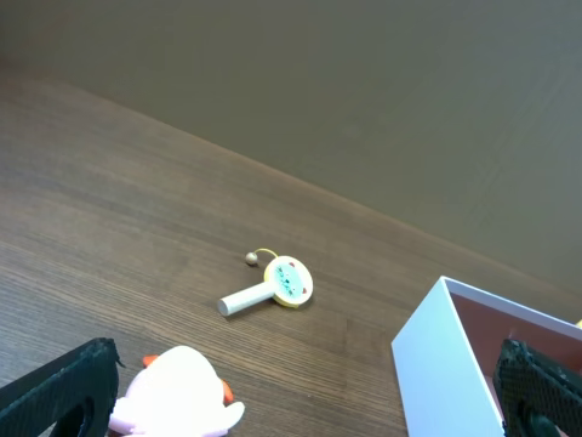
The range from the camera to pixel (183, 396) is 21 centimetres.
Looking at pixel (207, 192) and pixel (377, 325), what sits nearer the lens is pixel (377, 325).
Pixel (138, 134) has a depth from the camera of 54 centimetres.
